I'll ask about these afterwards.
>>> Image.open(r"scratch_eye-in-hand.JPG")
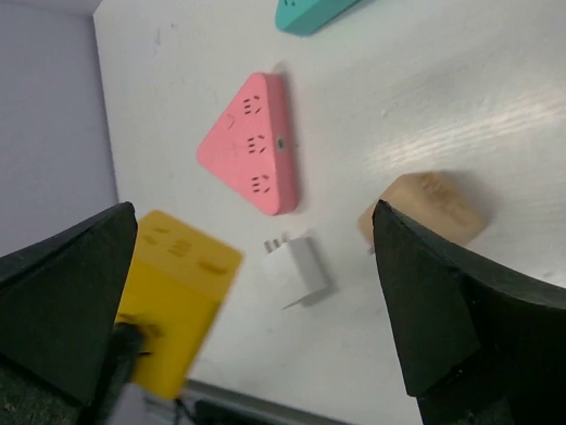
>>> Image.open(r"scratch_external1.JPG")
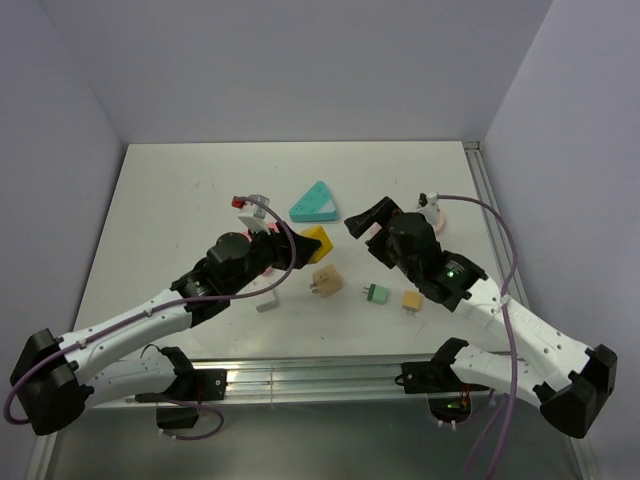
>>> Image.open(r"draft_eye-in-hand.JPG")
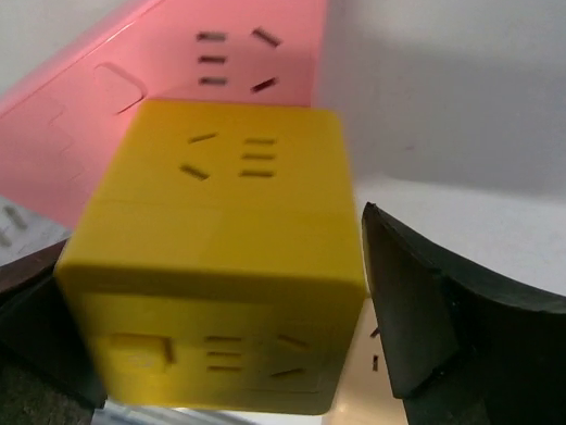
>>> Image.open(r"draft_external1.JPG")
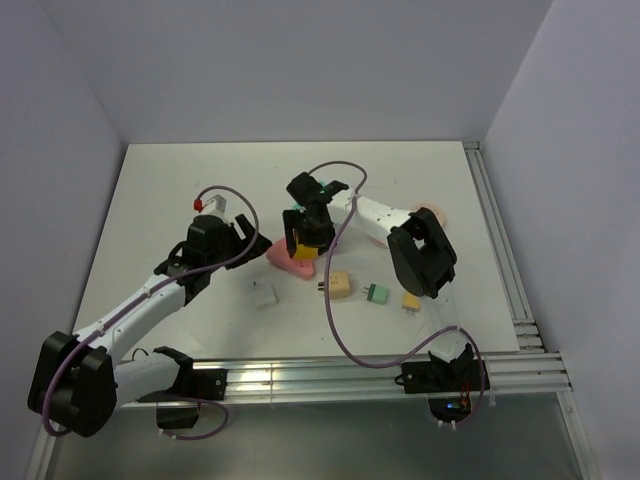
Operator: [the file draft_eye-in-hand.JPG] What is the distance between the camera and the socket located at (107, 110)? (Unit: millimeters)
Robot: Roughly 124mm from the viewpoint.
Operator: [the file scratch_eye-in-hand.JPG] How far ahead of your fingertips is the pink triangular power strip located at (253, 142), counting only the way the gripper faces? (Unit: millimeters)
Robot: 224mm from the fingertips.
